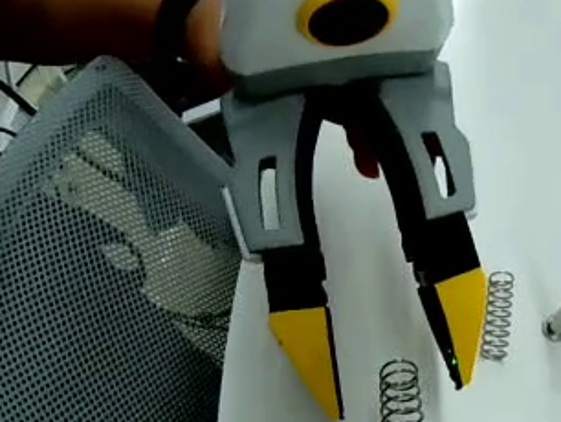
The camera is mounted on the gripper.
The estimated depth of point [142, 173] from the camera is 25 cm.
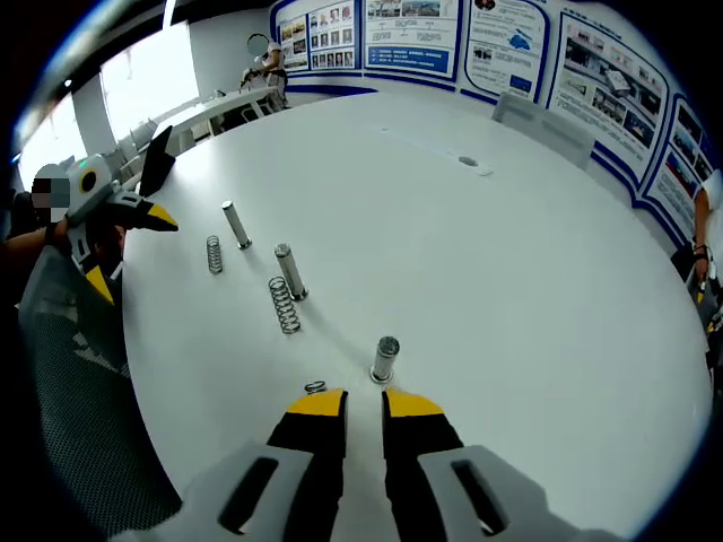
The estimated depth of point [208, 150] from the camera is 47 cm.
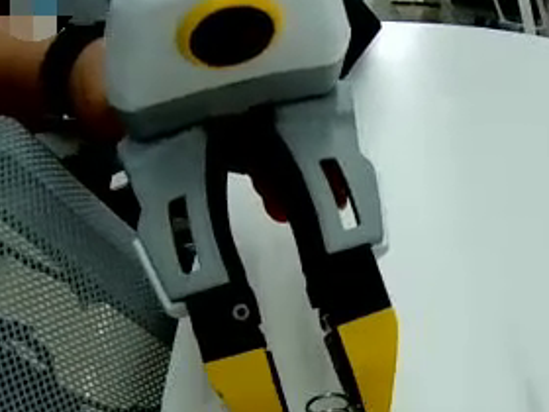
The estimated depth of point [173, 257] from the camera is 13 cm.
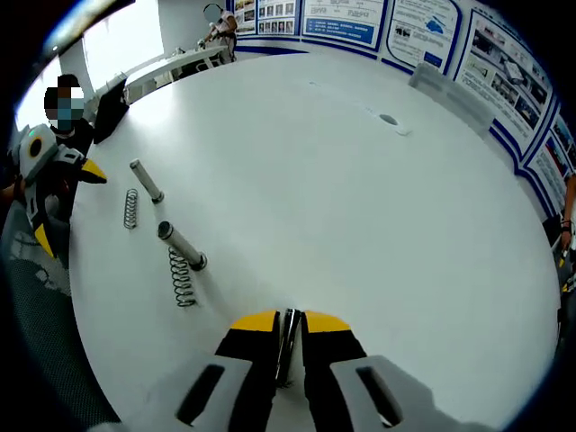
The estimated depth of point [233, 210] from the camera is 17 cm.
